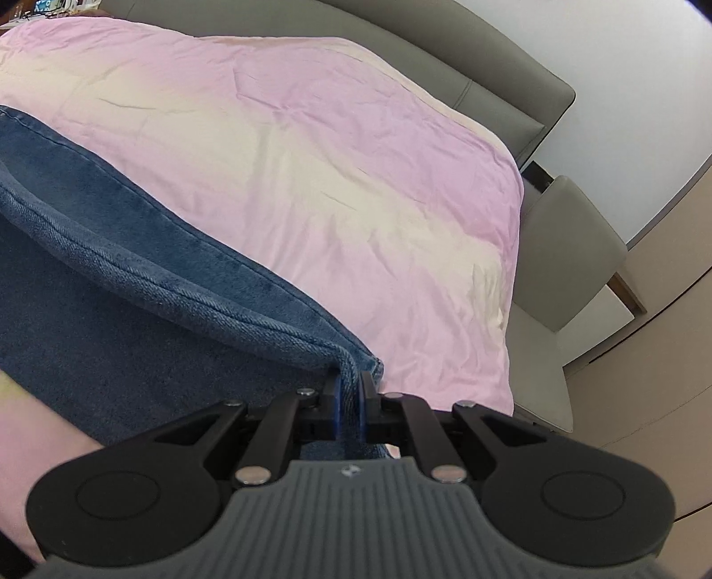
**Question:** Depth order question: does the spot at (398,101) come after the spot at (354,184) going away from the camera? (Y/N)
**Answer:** Y.

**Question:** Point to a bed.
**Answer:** (311,177)

